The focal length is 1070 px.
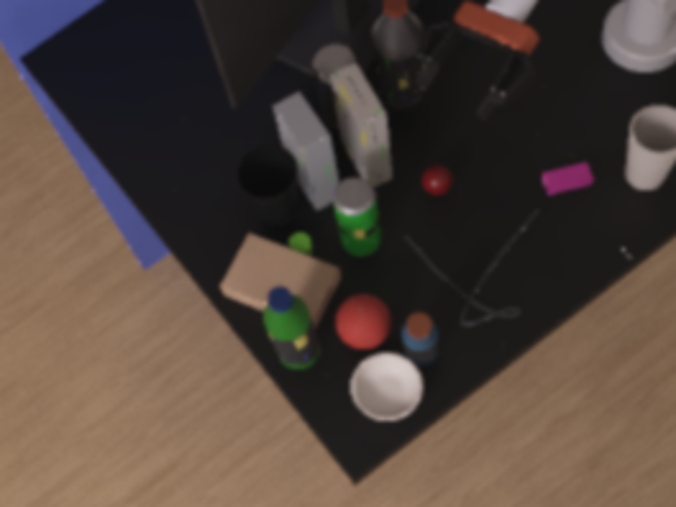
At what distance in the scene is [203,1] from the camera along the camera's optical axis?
4.146 feet

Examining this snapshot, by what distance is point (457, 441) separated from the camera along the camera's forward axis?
219.1 centimetres

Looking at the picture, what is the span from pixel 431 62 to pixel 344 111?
0.132 metres

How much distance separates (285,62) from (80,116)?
0.325 m

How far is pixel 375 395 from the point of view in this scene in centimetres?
138.6

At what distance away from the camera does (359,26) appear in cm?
162.5

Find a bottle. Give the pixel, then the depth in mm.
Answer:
(398, 52), 1444 mm

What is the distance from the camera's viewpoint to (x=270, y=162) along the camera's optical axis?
147.7cm

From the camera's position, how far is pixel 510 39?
1.319 metres

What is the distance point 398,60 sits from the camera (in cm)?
146.0

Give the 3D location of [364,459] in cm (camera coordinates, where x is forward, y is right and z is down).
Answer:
(135.6, 3.3, 26.0)

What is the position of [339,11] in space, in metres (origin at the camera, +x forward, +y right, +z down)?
(1.579, 0.001, -0.354)

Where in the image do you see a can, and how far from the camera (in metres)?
(357, 216), 1.363 metres

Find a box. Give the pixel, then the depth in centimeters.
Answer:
(362, 124), 136.4 centimeters

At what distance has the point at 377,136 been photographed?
1.408 metres

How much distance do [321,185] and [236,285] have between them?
0.178 metres
